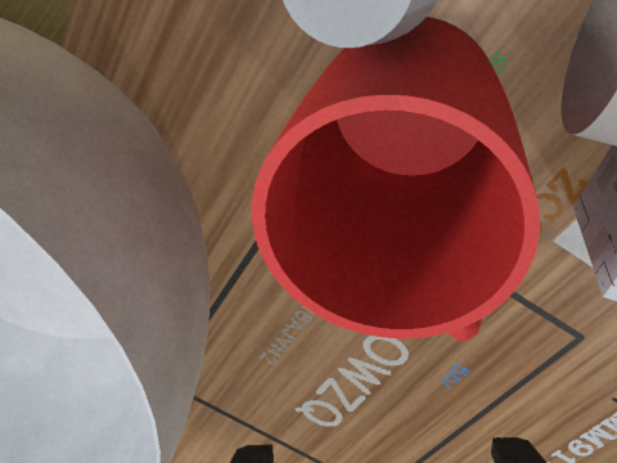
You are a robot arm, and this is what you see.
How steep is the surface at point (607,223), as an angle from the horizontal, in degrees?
90°
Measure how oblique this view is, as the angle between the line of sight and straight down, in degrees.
36°
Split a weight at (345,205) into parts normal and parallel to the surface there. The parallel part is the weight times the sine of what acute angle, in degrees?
87°
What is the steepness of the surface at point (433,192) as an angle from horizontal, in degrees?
86°
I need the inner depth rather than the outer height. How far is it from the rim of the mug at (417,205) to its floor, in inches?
3.7 in
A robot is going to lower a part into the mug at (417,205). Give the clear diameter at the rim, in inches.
2.8 in
